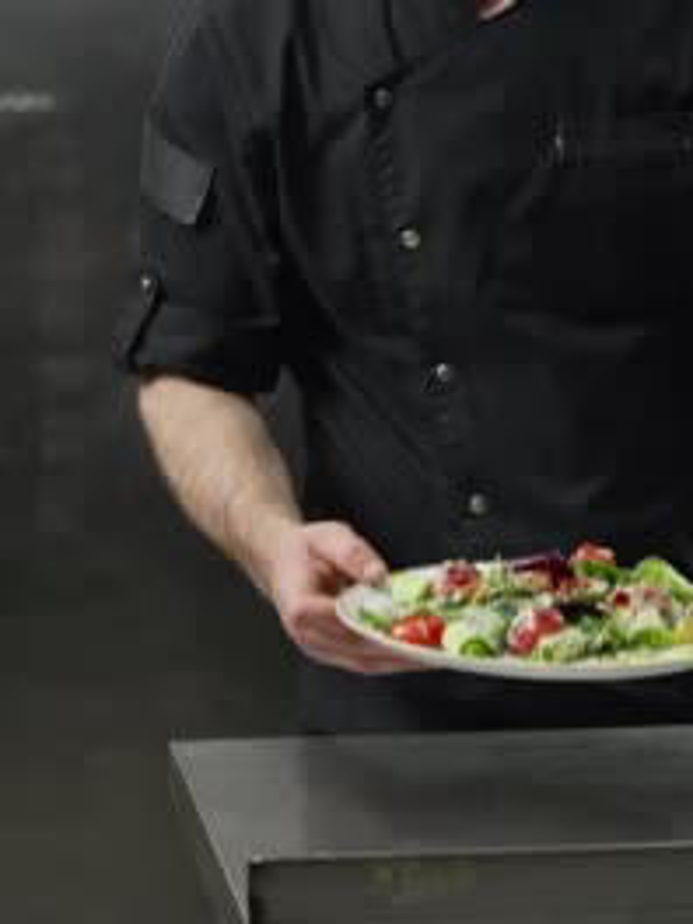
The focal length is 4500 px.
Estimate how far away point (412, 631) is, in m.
3.034
